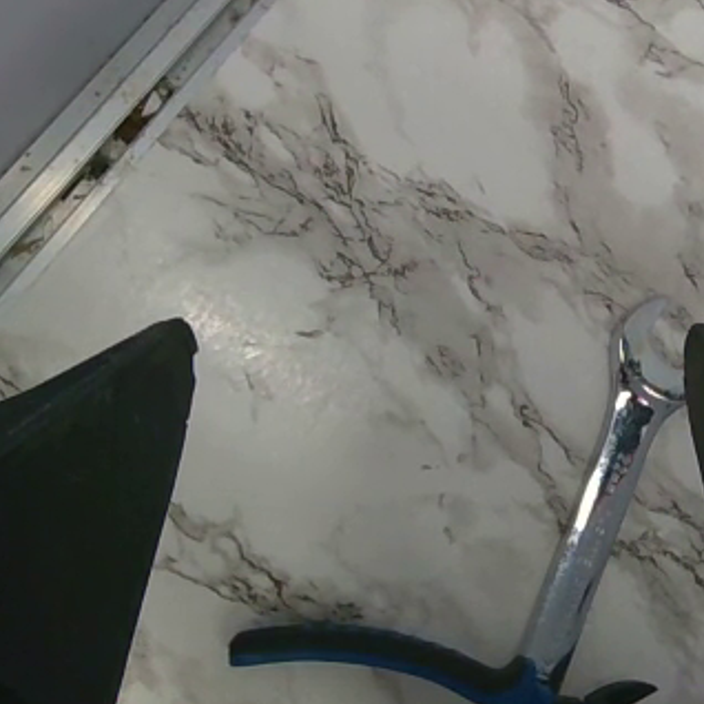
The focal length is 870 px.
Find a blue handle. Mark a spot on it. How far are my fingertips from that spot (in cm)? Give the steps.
Where the fingertips would meet: at (437, 344), depth ~ 14.9 cm
Blue handle: at (510, 689), depth ~ 30.4 cm
Forward = object depth - fingertip depth = 30.4 - 14.9 = 15.5 cm
Right of the fingertips ~ 1.9 cm
Down from the fingertips ~ 14.2 cm
Total distance = sqrt(forward**2 + right**2 + down**2) = sqrt(15.5**2 + 1.9**2 + 14.2**2) = 21.1 cm
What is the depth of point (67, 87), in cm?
34.2
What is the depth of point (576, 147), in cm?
36.9
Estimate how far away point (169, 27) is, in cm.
35.6
